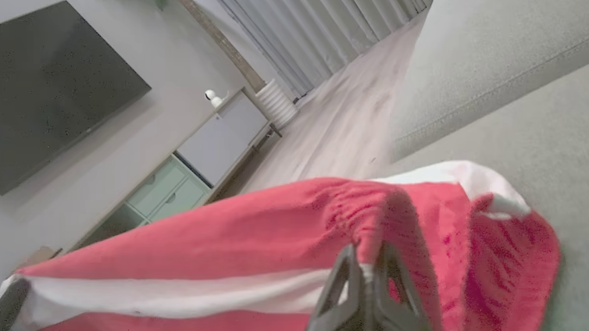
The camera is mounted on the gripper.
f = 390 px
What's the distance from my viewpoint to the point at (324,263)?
14.2 centimeters
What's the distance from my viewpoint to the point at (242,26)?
415.5 centimeters
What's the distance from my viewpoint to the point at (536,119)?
28.2 centimeters
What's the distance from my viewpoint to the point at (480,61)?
53.6 centimeters
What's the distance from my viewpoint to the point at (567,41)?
43.4 centimeters
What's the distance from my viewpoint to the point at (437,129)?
54.2 centimeters
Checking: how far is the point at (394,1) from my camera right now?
347.1 centimeters
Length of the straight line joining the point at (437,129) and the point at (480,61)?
11.2 centimeters
